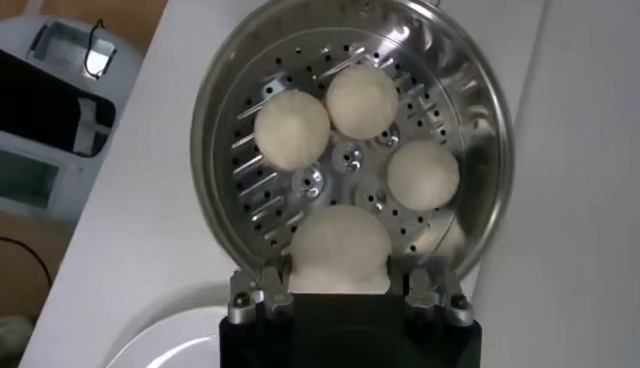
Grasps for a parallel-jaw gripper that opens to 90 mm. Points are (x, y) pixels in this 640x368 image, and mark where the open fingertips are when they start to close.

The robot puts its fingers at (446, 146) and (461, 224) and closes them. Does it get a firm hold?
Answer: No

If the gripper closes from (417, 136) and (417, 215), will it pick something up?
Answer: Yes

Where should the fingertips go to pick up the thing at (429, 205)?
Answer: [[413, 135], [425, 216]]

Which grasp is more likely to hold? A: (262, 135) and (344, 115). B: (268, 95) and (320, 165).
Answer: B

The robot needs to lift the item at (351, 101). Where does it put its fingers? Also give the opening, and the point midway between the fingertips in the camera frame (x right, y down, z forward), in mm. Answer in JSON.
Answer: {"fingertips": [[280, 88], [328, 160]], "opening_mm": 88, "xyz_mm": [-20, -65, 342]}

